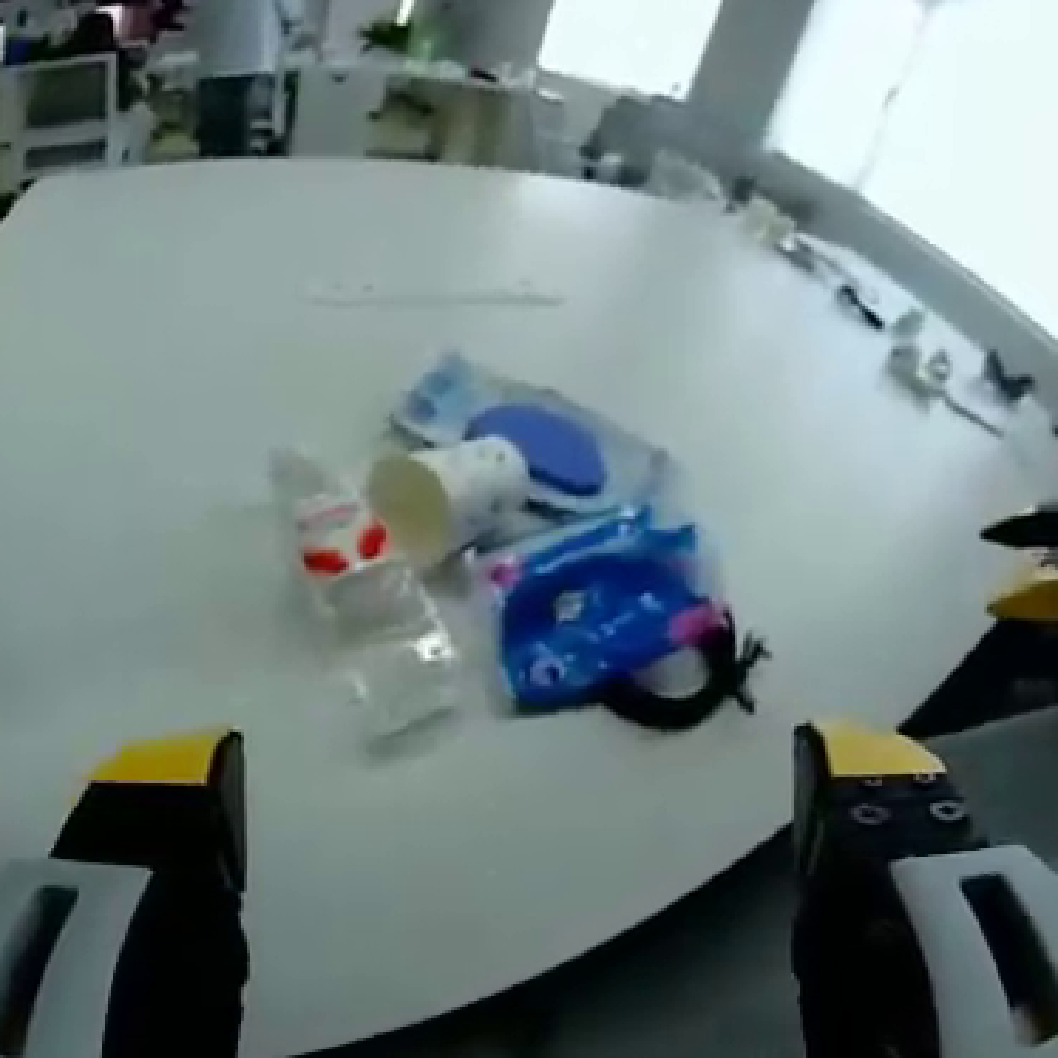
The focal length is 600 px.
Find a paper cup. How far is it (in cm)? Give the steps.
Location: (443, 497)
Endpoints: (428, 451), (479, 536)
Apparent size = sqrt((479 - 428)^2 + (536 - 451)^2) = 99 px
Physical size: about 5.7 cm
Depth = focal length * physical size / apparent size = 600 * 5.7 / 99 = 34.5 cm
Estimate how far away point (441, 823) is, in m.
0.248
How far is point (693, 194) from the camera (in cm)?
194.2
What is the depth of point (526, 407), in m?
0.482
